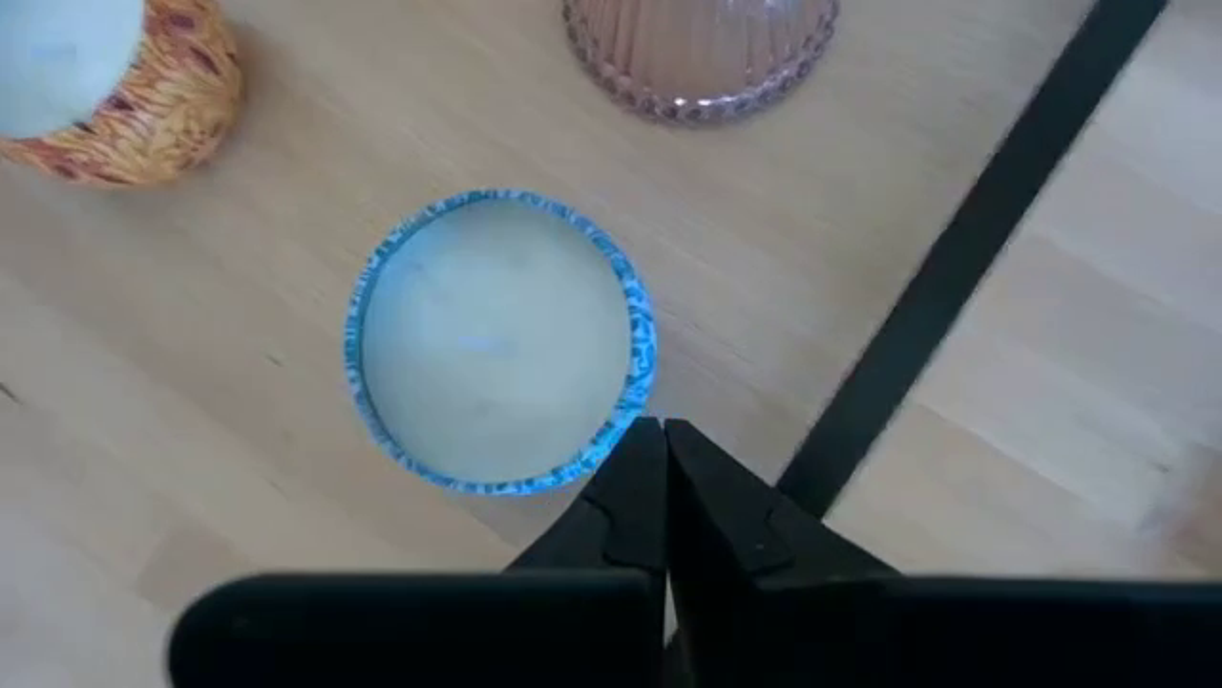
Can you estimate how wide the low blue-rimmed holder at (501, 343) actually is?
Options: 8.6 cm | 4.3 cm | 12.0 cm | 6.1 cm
6.1 cm
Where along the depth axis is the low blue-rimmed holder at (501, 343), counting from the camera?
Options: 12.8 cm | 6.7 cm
12.8 cm
